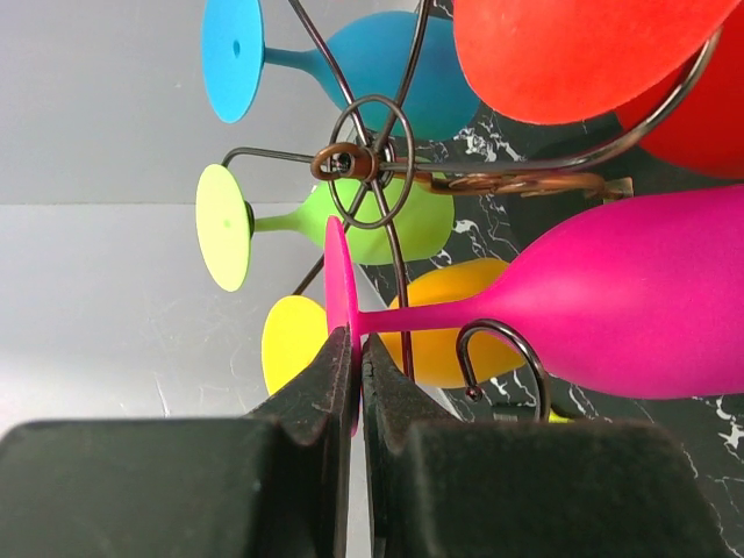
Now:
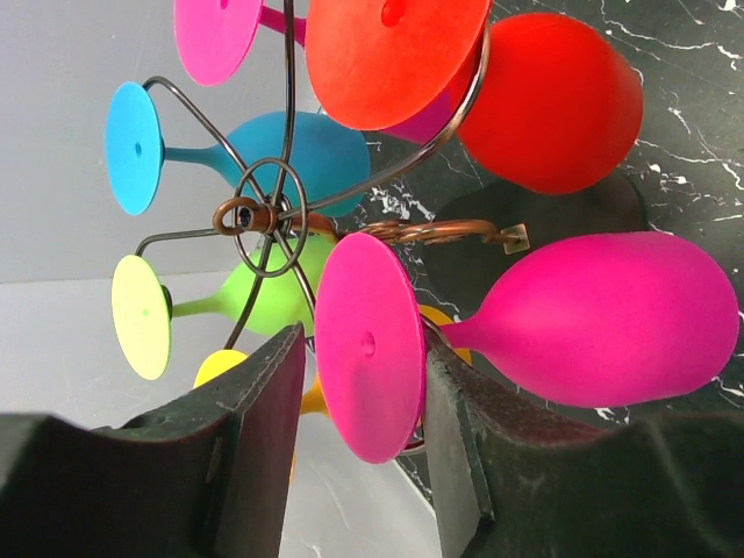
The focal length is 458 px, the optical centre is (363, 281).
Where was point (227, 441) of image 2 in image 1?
on the gripper
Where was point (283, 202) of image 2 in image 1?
[386, 148]
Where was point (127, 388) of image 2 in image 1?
[200, 313]
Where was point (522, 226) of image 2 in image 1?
[629, 179]
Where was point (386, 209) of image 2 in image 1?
[470, 150]
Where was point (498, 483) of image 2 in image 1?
on the gripper
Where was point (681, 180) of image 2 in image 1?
out of view
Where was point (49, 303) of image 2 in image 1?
[130, 226]
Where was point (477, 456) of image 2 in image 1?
on the gripper
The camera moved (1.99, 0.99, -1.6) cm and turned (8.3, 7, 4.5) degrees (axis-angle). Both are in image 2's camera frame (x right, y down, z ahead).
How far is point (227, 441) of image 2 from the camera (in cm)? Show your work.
Match in image 1: it moves with the camera, so can't triangulate
Estimated depth ≈ 7.1 cm
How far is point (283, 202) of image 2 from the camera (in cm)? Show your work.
Match in image 1: (386, 148)
Lens distortion: small
Without the rotation = (386, 148) rotated by (-8.3, -7, -4.5) degrees = (322, 218)
Disparity in x = 322 - 283 = 39 px
Pixels from centre = 322 - 363 = -41 px
Depth = (focal length · move right - pixels from centre · move ahead) / disparity = (458 · 1.99 - (-41) · (-1.6)) / 39 = (911.42 - 65.6) / 39 = 845.82 / 39 = 21.7 cm
